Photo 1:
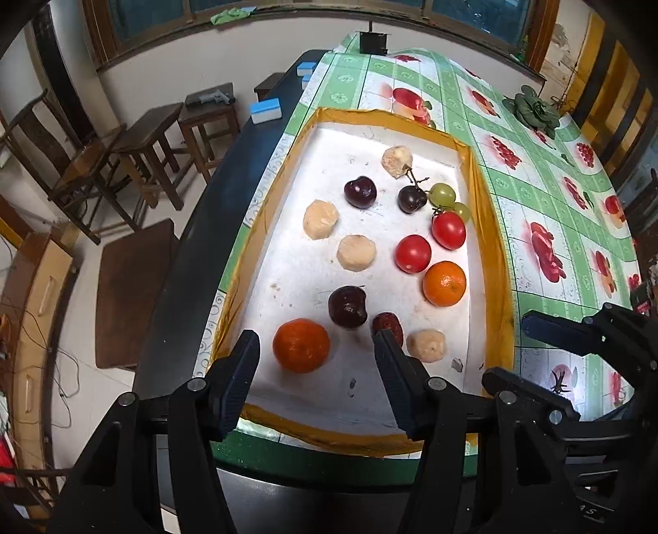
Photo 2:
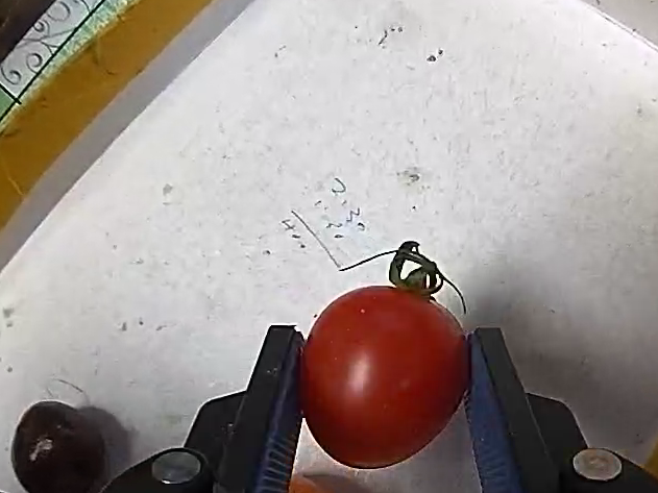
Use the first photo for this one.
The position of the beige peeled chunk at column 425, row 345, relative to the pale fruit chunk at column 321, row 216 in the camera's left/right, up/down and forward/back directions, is 73mm right, 95mm down and 39mm back.
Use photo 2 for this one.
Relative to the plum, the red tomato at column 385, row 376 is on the right in the image.
